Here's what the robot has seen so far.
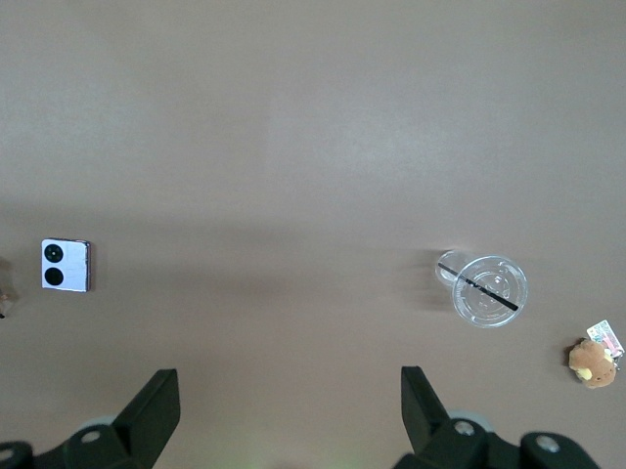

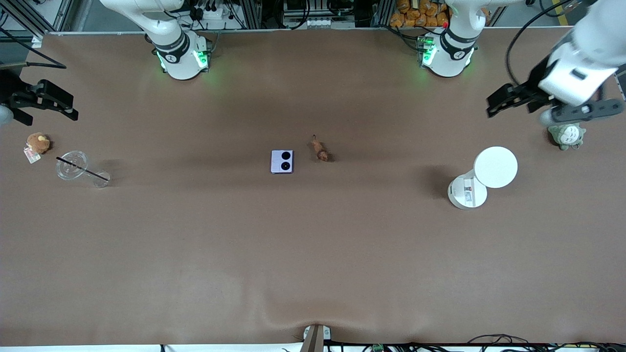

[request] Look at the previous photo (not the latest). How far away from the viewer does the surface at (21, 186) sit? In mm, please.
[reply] 620 millimetres
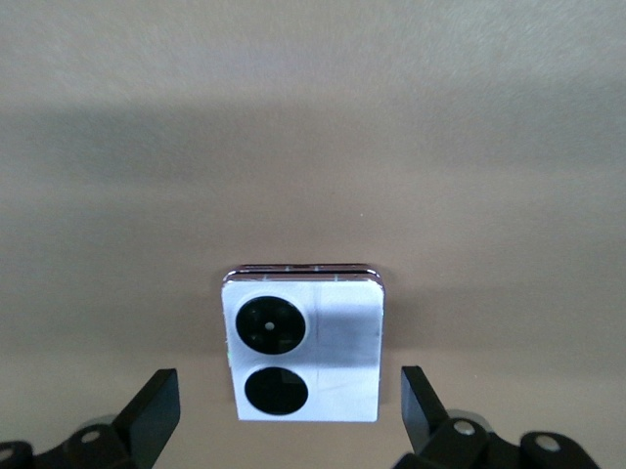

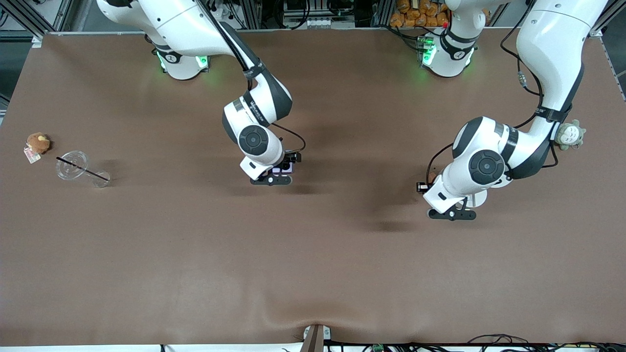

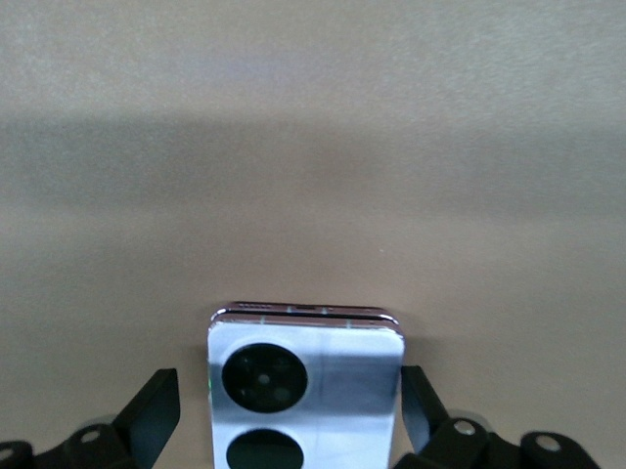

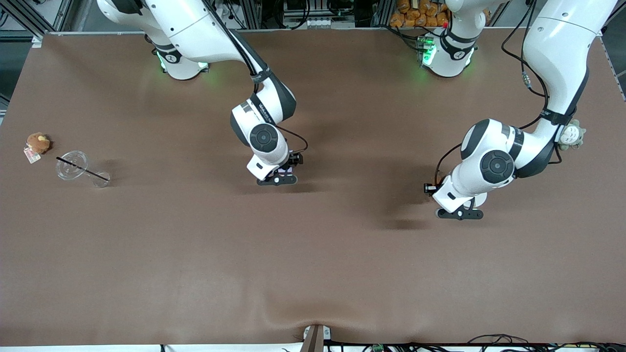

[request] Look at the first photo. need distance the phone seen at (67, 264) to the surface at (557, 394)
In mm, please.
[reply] 872 millimetres
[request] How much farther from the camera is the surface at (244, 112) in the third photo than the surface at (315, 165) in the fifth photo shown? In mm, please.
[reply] 21 millimetres
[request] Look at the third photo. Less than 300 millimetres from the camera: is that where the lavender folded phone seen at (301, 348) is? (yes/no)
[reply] yes
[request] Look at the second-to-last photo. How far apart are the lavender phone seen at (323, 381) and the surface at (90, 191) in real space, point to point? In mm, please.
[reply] 111 millimetres
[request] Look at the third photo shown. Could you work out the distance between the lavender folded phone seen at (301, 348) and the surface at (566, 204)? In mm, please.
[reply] 134 millimetres
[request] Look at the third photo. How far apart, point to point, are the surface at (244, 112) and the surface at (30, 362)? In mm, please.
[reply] 182 millimetres
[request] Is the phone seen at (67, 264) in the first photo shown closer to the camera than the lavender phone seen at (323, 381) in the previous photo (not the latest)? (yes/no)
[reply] no
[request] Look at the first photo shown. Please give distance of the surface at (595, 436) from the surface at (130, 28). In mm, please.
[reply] 1044 millimetres
